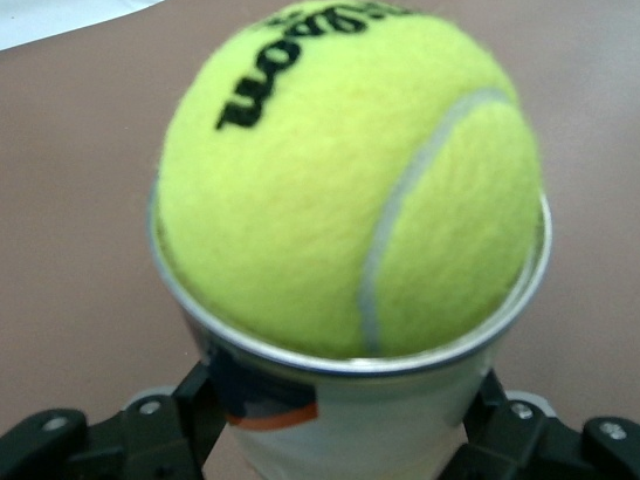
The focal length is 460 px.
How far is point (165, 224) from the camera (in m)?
0.069
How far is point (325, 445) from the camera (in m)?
0.097
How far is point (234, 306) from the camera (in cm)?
6.6
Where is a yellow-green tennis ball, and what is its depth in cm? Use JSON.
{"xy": [349, 186], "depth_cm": 6.2}
